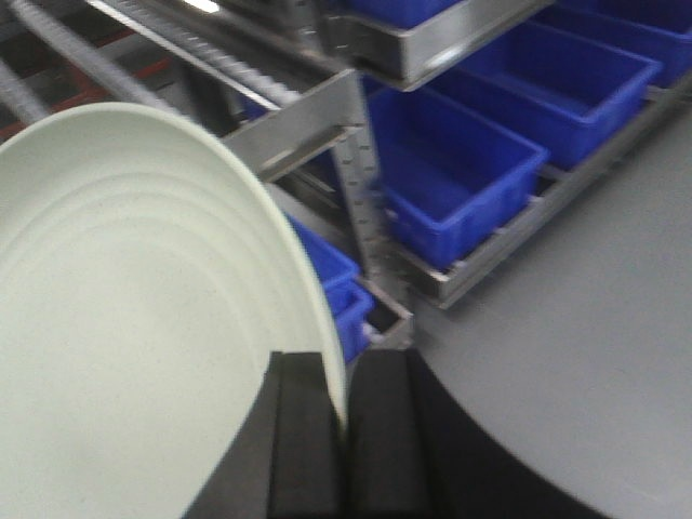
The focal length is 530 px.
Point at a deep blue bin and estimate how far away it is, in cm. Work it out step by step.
Position in the image: (457, 172)
Opposite edges: (400, 241), (470, 110)
Apparent size = sqrt((470 - 400)^2 + (241 - 110)^2) = 149 px
Physical size ≈ 40.8 cm
Distance from the camera = focal length * physical size / apparent size = 530 * 40.8 / 149 = 145.1 cm
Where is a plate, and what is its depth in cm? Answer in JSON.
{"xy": [157, 276], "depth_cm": 19.3}
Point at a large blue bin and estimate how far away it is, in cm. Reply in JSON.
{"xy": [668, 48], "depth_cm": 152.7}
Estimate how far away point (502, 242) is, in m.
1.44
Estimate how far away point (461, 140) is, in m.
1.51
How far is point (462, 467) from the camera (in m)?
0.07
